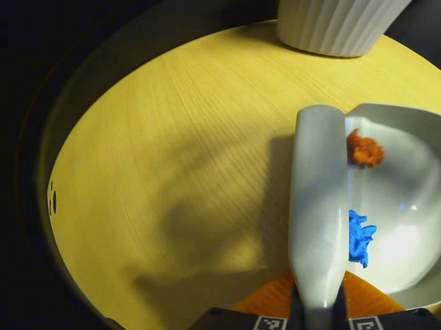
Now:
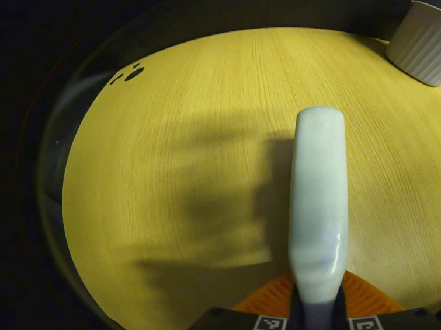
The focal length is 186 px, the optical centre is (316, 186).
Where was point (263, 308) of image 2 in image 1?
on the gripper
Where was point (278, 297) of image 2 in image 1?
on the gripper
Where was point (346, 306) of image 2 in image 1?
on the gripper
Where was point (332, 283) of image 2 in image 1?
on the gripper
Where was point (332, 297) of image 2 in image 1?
on the gripper
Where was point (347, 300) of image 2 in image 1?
on the gripper
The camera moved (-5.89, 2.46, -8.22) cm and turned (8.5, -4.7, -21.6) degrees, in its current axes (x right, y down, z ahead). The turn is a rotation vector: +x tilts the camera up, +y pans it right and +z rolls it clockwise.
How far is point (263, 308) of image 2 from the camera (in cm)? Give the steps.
Match in image 1: it moves with the camera, so can't triangulate
Estimated depth ≈ 8.0 cm
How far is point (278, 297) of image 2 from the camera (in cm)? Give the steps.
Match in image 1: it moves with the camera, so can't triangulate
Estimated depth ≈ 9.2 cm
